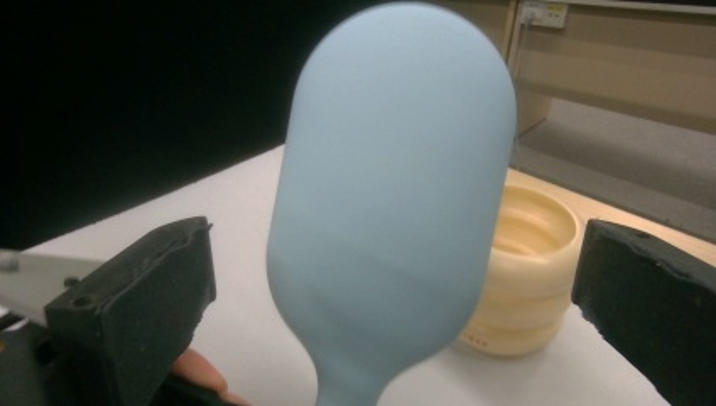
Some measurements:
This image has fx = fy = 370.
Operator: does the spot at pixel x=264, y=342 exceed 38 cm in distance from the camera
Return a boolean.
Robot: False
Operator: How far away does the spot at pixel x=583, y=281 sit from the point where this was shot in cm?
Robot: 8.2 cm
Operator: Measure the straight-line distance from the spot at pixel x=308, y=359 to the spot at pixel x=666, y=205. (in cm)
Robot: 181.4 cm
